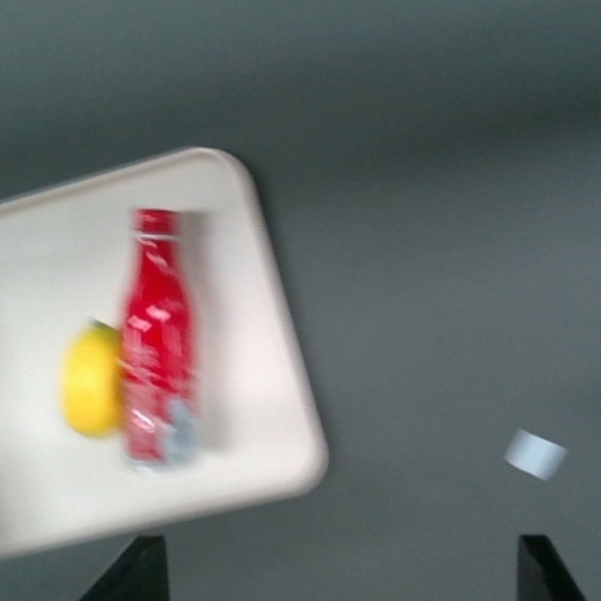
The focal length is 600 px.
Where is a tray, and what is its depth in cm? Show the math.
Position in the image: (278, 314)
Endpoints: (31, 195), (106, 534)
Size in the image = sqrt((106 - 31)^2 + (534 - 195)^2) = 347 px
Real size ≈ 27.2 cm
Distance = focal length * real size / size in the image = 600 * 27.2 / 347 = 47.0 cm
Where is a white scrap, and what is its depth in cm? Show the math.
Position in the image: (535, 453)
Endpoints: (510, 444), (558, 465)
Size in the image = sqrt((558 - 510)^2 + (465 - 444)^2) = 52 px
Real size ≈ 4.0 cm
Distance = focal length * real size / size in the image = 600 * 4.0 / 52 = 46.2 cm
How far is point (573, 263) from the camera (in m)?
0.439
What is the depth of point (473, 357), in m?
0.452
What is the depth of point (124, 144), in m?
0.444
